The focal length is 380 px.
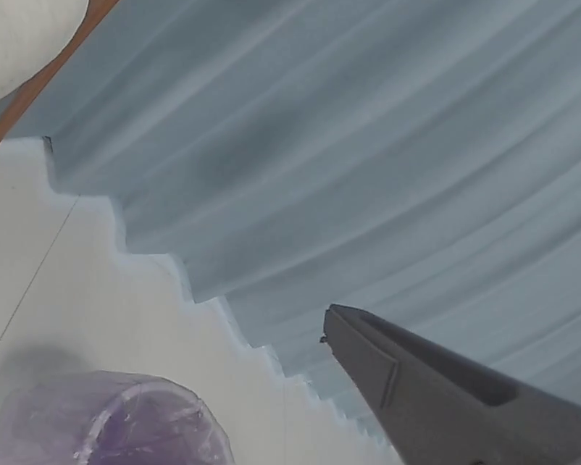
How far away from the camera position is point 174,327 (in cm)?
80.8

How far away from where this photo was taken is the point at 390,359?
86mm

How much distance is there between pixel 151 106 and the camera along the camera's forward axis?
52.8 cm

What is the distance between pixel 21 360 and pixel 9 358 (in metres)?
0.02

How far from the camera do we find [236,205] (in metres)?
0.66

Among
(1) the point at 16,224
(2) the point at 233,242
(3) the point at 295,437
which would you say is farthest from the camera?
(3) the point at 295,437

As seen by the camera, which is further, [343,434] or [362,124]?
[343,434]

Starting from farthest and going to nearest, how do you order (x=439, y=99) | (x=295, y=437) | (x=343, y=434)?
(x=343, y=434), (x=295, y=437), (x=439, y=99)

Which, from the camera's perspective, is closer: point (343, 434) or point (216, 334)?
point (216, 334)

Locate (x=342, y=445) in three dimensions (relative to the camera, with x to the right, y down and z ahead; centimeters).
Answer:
(21.4, 72.8, 131.5)

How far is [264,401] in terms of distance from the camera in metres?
1.01

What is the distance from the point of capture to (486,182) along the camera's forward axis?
2.616 ft

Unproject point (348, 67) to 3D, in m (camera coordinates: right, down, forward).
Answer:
(0.105, -0.254, 0.586)

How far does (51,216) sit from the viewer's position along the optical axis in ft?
1.97

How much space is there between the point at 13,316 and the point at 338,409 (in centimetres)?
120.4

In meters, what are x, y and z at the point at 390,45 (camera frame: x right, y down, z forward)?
(0.170, -0.275, 0.558)

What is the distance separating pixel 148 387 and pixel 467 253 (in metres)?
0.72

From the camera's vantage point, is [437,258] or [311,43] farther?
[437,258]

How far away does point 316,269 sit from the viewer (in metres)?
0.92

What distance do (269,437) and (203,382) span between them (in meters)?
0.28

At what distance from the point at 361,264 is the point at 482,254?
0.915ft

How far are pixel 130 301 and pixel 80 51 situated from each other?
1.616 feet

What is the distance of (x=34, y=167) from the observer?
1.956 ft
